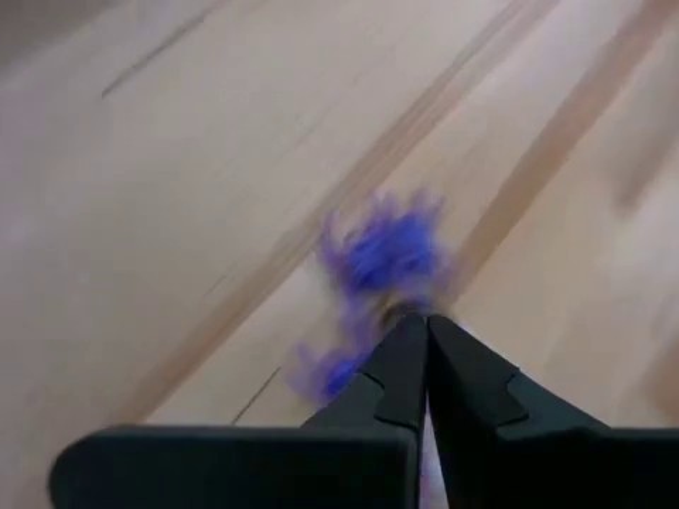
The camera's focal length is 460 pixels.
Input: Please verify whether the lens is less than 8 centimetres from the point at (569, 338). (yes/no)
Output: no
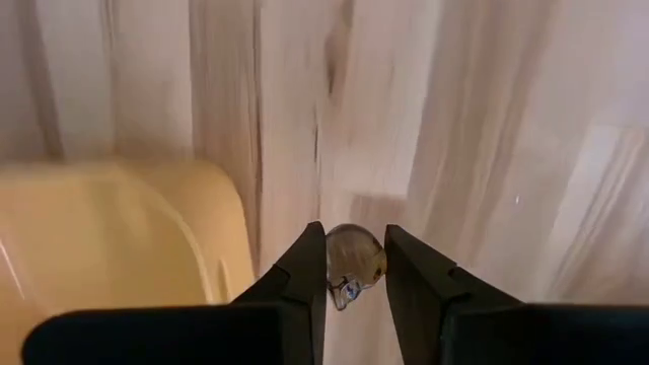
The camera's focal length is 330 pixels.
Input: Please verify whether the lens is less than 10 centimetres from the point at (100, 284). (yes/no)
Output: no
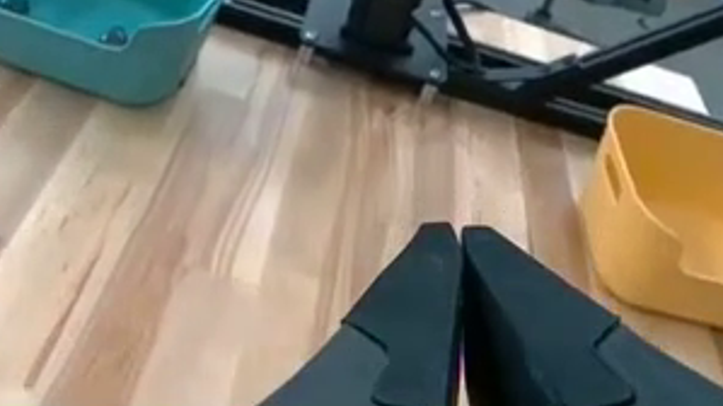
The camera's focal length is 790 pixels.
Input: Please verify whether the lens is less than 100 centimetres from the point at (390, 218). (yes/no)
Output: yes
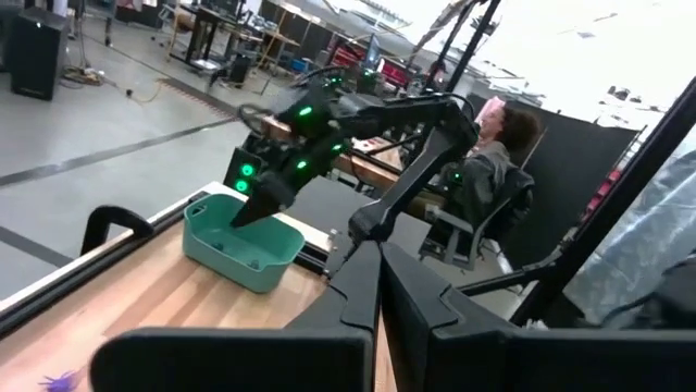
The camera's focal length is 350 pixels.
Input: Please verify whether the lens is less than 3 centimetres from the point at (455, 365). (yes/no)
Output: no
